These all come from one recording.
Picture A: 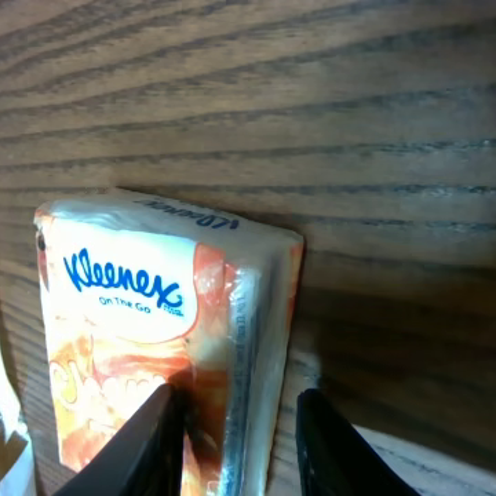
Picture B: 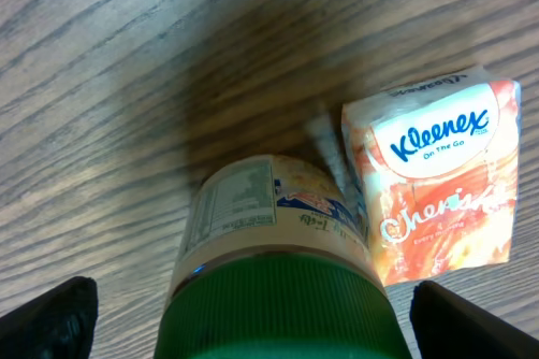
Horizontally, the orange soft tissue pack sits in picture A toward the left.
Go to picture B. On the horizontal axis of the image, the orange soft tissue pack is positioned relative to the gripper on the right.
